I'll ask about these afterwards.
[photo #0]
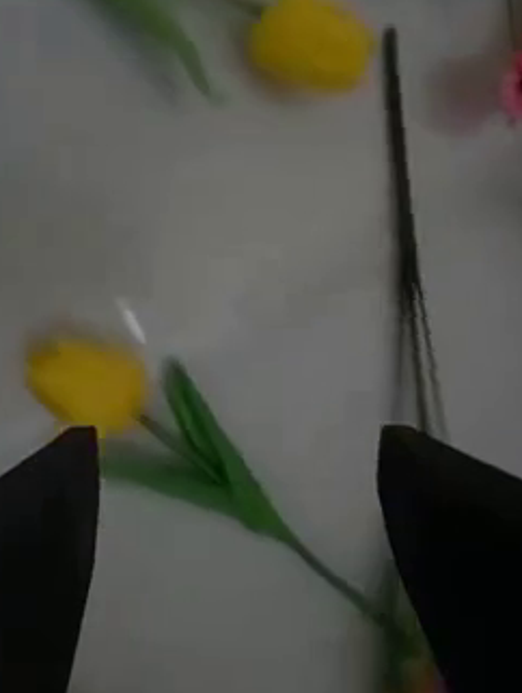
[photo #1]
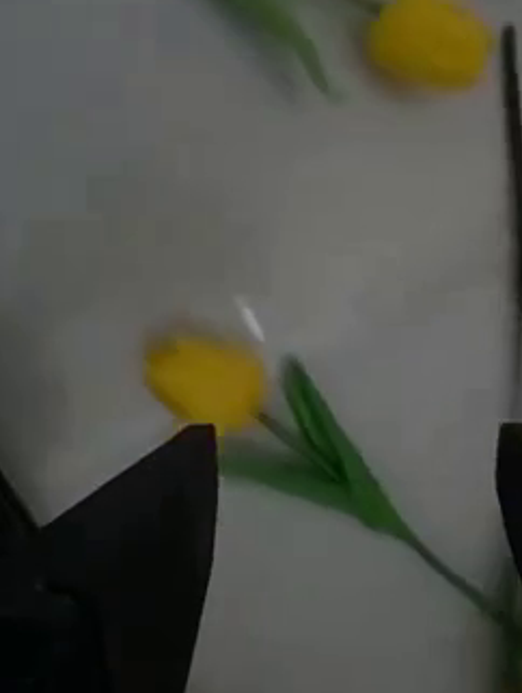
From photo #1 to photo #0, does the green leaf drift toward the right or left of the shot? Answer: left
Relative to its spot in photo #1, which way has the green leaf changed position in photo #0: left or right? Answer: left
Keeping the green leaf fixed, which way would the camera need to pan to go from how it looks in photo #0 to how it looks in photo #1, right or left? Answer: left
